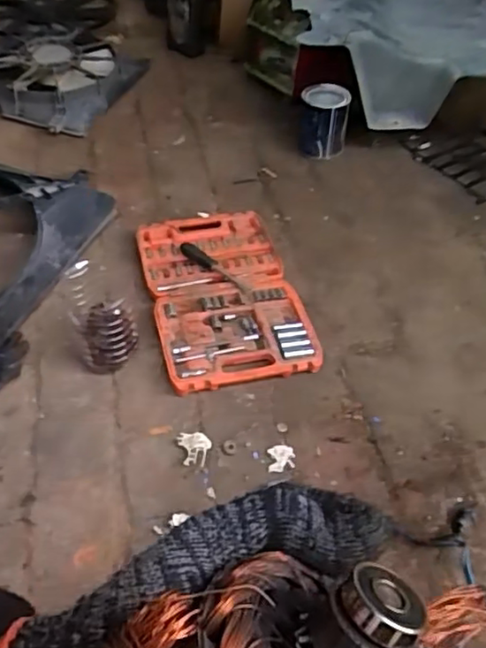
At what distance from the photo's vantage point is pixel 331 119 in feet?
4.14

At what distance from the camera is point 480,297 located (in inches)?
42.77

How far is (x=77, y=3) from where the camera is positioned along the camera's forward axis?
1.79m

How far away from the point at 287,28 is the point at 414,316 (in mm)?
745

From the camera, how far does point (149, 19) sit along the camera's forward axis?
1.90m

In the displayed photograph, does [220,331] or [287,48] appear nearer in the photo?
[220,331]

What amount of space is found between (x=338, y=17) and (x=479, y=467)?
0.93 metres

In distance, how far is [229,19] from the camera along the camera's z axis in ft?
5.16

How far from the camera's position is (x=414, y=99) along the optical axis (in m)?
1.26

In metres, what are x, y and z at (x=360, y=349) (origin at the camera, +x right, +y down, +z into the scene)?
(0.197, 0.042, 1.011)

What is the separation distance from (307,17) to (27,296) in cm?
81.9

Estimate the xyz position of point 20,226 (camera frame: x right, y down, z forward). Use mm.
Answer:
(-424, -185, 1123)

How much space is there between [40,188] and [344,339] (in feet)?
2.11

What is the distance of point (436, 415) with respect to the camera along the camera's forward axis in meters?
0.93

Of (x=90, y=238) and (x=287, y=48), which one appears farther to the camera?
(x=287, y=48)

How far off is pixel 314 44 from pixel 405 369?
0.68m

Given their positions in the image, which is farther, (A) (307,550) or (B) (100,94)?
(B) (100,94)

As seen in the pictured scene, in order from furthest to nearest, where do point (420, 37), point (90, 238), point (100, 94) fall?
point (100, 94) > point (420, 37) > point (90, 238)

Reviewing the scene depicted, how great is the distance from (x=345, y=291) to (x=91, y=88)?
0.79 metres

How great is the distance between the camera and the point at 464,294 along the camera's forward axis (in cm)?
108.2

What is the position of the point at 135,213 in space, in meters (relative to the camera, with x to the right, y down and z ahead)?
(-0.221, -0.227, 1.216)

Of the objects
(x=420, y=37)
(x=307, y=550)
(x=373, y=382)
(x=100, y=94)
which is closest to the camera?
(x=307, y=550)

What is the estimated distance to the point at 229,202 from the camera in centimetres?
122.0
